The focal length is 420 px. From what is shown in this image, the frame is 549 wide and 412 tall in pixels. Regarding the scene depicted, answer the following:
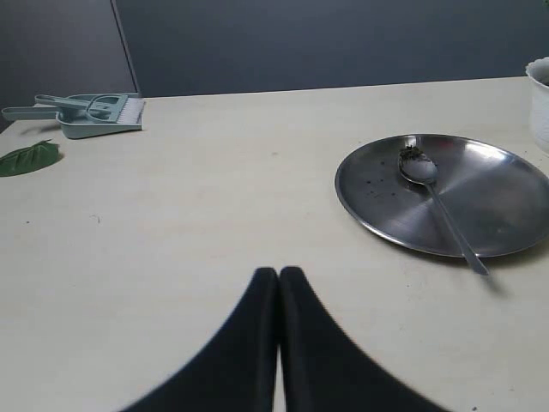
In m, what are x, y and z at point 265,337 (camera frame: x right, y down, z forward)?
(-0.001, 0.029, 0.081)

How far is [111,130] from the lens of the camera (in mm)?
588

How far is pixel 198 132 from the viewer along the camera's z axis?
0.577 meters

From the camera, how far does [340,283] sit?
13.47 inches

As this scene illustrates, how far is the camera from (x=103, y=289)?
0.355 meters

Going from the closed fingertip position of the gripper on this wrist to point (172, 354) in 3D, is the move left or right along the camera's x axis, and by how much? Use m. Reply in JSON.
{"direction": "left", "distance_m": 0.072}

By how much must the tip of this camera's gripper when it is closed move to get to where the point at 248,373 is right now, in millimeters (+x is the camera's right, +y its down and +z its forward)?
(-6, -2, -52)

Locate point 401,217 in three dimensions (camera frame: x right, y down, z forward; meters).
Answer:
(0.121, 0.029, 0.399)

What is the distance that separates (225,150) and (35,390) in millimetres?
323

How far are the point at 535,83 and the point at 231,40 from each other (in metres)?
0.664

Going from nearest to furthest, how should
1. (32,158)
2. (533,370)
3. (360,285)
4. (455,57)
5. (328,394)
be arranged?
(328,394) < (533,370) < (360,285) < (32,158) < (455,57)

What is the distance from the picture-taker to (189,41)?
0.958 metres

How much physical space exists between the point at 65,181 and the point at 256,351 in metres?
0.488

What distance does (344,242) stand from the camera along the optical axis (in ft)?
1.250

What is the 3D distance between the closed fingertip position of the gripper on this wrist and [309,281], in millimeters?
232

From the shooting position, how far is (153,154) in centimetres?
53.7

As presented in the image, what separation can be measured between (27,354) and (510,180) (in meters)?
0.444

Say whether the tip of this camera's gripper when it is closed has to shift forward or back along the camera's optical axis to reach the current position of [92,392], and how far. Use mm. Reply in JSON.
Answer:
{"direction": "forward", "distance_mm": 161}

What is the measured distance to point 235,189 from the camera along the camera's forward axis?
0.462m

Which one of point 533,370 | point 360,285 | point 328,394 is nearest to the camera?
point 328,394

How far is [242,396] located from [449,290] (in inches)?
12.13

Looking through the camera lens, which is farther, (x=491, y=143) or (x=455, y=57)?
(x=455, y=57)

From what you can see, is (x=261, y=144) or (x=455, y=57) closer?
(x=261, y=144)

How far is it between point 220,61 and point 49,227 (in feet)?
2.127

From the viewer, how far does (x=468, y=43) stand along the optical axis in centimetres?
91.4

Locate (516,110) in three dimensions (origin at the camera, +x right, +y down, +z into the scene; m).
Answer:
(0.323, -0.101, 0.565)

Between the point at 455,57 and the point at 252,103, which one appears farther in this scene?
the point at 455,57
